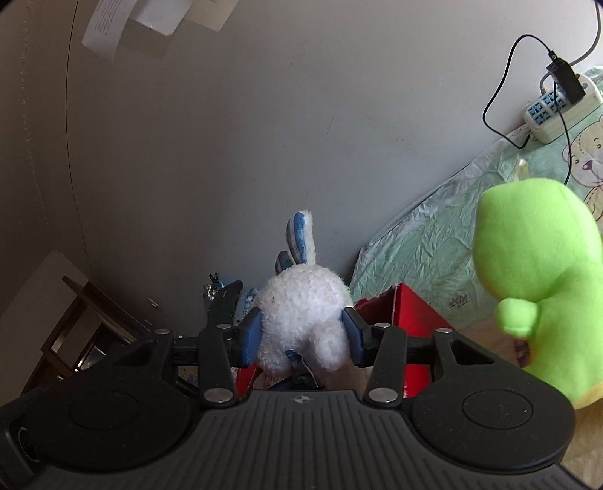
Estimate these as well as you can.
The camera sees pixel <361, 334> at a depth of 10.4 centimeters.
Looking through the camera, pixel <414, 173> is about 56.4 centimeters away.
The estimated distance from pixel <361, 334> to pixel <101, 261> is 207.5 centimeters.
